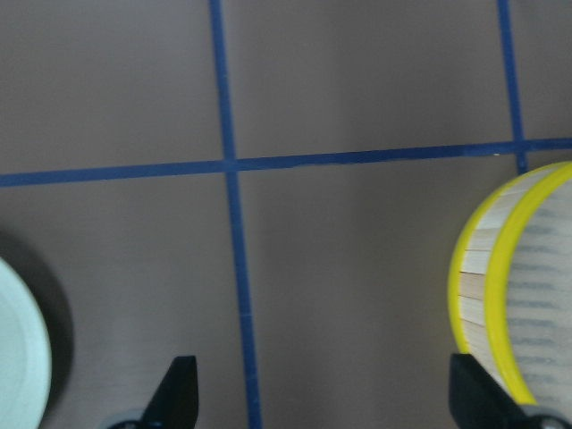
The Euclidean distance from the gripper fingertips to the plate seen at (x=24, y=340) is 25 cm.
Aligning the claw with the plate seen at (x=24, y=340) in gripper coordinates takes 21 cm left and 5 cm down.
